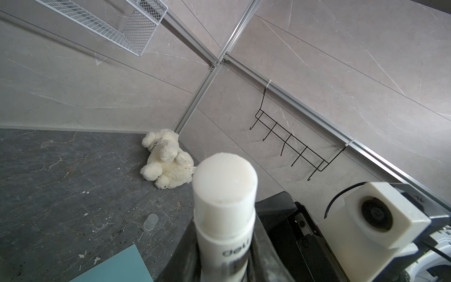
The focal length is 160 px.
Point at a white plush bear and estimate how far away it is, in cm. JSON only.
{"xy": [165, 158], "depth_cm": 47.0}
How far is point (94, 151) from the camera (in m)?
0.450
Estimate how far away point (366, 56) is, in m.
0.569
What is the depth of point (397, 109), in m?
0.532
